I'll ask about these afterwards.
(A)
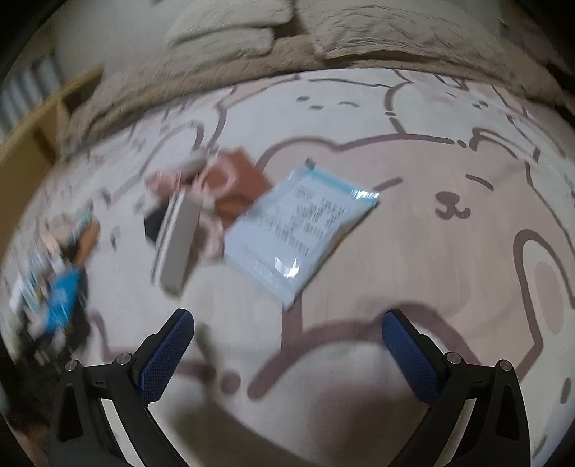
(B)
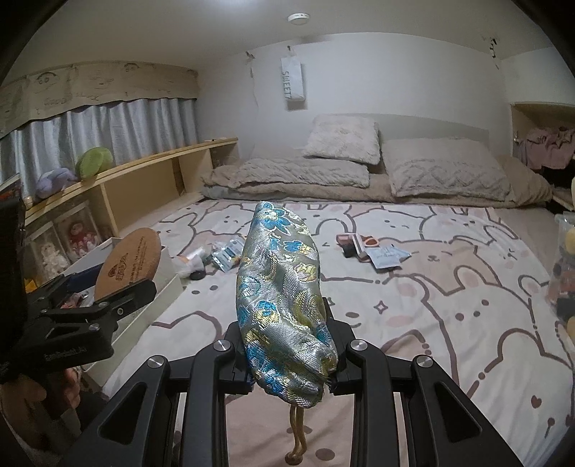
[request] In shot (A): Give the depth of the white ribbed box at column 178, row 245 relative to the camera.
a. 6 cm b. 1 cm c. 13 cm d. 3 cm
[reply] c. 13 cm
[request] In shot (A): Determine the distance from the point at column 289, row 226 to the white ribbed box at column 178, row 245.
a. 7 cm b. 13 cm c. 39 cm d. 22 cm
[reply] a. 7 cm
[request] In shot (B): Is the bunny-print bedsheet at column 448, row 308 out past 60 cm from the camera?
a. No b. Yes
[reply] a. No
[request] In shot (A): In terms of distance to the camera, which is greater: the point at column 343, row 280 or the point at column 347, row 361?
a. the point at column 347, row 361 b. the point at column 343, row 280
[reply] b. the point at column 343, row 280
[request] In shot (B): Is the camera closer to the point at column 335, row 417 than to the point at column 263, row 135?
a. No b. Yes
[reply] b. Yes
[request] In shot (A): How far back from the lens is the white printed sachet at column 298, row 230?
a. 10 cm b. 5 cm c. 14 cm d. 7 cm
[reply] c. 14 cm
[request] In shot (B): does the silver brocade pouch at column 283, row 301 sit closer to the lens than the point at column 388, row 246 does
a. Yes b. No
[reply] a. Yes
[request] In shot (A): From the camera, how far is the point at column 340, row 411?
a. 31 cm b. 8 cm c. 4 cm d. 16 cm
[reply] b. 8 cm
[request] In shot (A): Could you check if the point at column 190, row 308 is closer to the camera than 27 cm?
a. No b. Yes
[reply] b. Yes
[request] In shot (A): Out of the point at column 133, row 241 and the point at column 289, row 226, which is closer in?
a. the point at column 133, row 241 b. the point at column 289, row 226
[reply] b. the point at column 289, row 226
